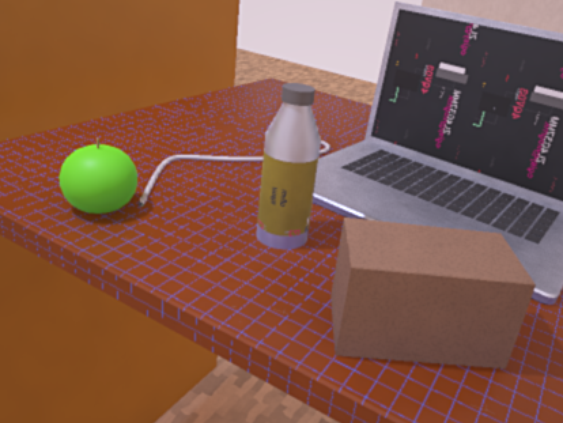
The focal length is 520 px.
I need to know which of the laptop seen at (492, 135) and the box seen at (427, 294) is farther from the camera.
The laptop.
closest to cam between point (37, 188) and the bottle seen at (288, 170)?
The bottle seen at (288, 170).
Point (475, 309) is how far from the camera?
37.0cm.
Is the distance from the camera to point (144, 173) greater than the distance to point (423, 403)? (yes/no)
Yes.
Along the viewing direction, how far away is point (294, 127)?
46.8cm.
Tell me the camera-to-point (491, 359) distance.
39.1cm.
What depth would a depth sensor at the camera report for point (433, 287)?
36.3cm.
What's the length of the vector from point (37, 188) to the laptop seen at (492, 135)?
56.2cm.
